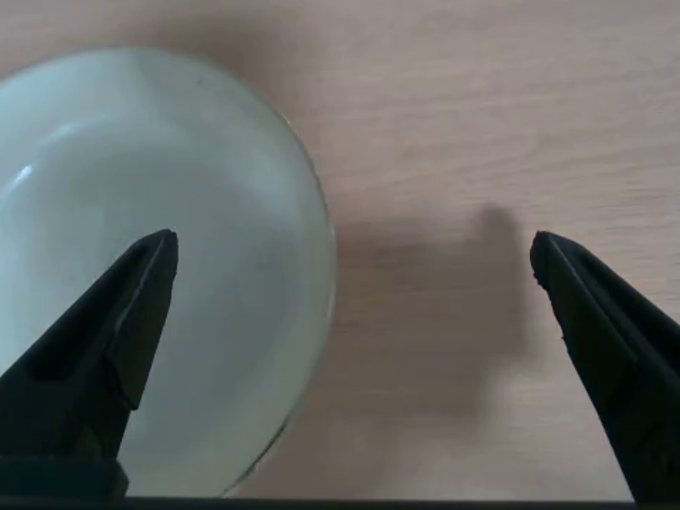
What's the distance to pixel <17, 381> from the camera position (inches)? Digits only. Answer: 2.8
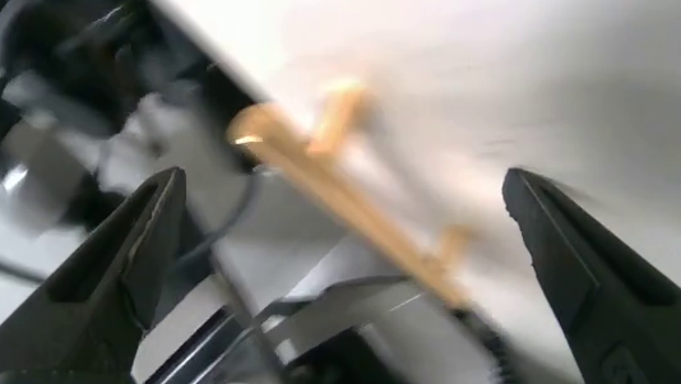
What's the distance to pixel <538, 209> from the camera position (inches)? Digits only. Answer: 4.2
